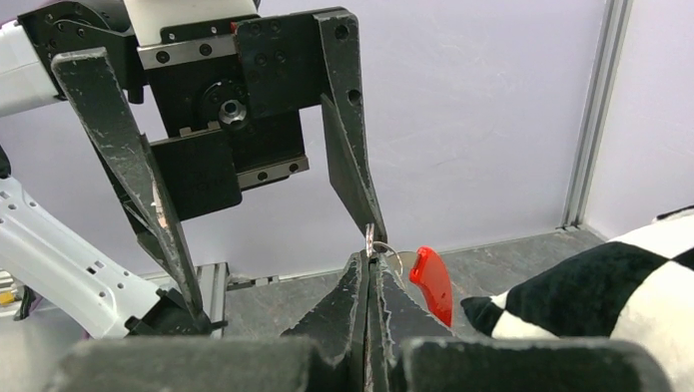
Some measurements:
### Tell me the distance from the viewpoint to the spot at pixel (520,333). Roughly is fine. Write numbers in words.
Fifty-five centimetres.

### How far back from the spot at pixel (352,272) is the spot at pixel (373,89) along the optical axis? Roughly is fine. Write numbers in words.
Sixty centimetres.

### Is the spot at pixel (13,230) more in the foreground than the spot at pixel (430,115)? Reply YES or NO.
YES.

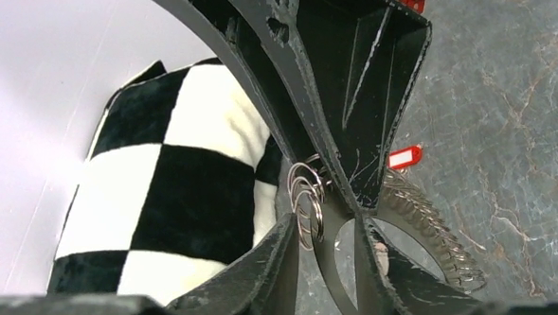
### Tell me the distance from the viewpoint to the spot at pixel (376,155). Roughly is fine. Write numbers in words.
Sixteen centimetres.

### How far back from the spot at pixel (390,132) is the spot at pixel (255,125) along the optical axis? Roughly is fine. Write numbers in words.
Forty-six centimetres.

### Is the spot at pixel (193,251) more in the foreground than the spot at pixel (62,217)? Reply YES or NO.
YES.

